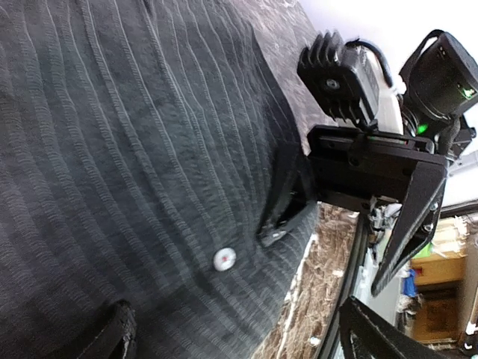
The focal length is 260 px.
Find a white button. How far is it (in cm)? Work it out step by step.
Pixel: (225, 258)
Endpoints: (224, 248), (224, 270)
Apparent span = 270 − 248 = 22 px
Real span ≈ 1.4 cm
Depth = focal length × real span / apparent span = 260 × 1.4 / 22 = 16.5 cm
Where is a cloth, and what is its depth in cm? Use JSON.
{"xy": [146, 119], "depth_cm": 13.2}
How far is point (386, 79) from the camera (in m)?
0.125
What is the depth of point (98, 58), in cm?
11.4
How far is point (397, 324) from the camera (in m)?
0.615
